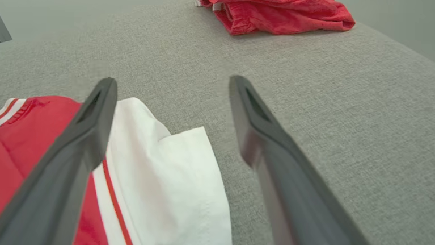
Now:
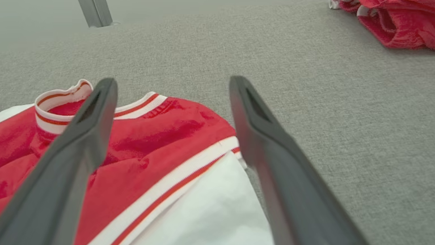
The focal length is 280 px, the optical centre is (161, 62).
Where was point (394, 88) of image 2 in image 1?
[231, 67]
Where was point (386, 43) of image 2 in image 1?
[230, 31]
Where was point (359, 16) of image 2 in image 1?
[214, 11]
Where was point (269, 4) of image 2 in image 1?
[149, 7]
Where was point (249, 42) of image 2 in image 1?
[123, 44]
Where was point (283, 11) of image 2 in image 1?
[158, 12]
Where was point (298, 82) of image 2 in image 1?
[158, 73]
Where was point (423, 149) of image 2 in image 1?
hidden
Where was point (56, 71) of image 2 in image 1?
out of view
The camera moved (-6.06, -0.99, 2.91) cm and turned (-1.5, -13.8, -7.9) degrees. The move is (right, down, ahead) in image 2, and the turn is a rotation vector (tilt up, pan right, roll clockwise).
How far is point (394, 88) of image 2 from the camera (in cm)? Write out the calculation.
Same point in image 1: (231, 67)
Lens distortion: too large to triangulate
Depth by eye ≈ 23.2 cm
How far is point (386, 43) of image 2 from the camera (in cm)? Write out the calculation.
Same point in image 1: (230, 31)
Lens distortion: too large to triangulate
Depth by eye ≈ 27.3 cm
